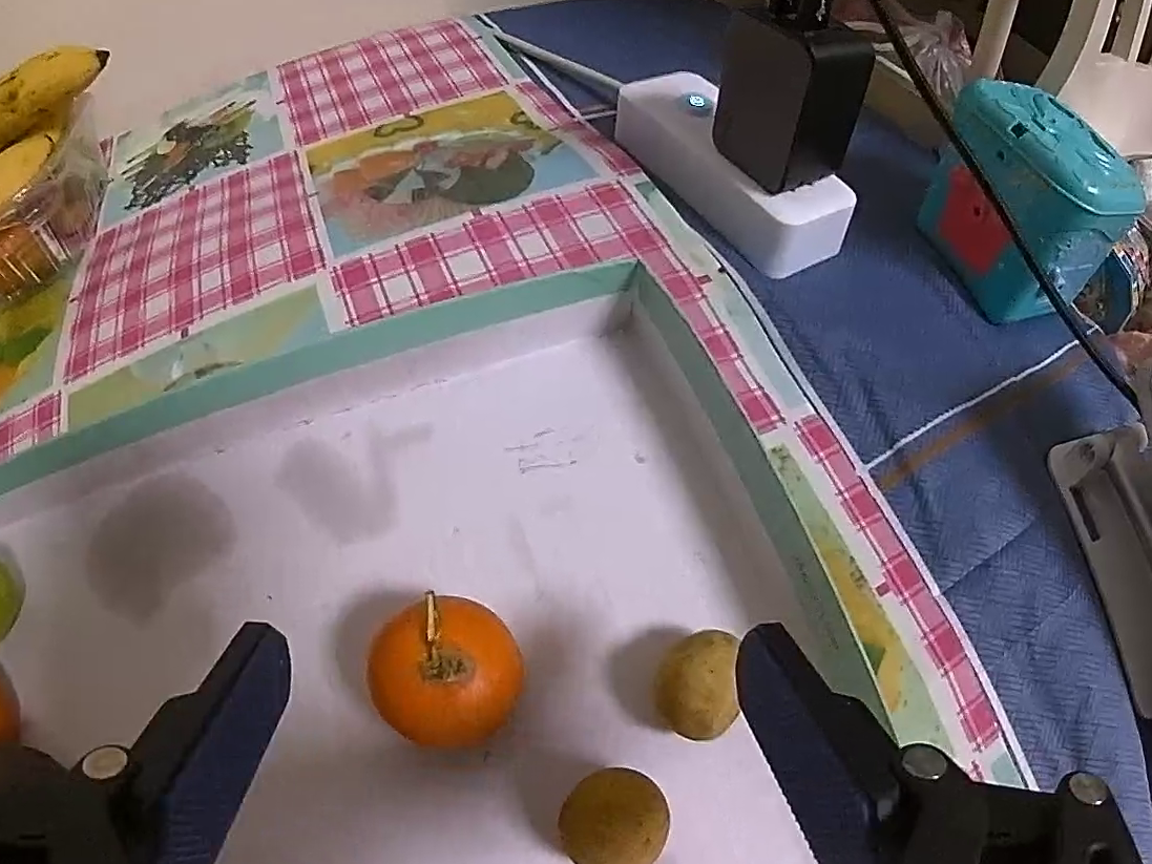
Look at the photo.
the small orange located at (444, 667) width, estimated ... 3cm
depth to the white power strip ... 24cm
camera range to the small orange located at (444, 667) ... 13cm
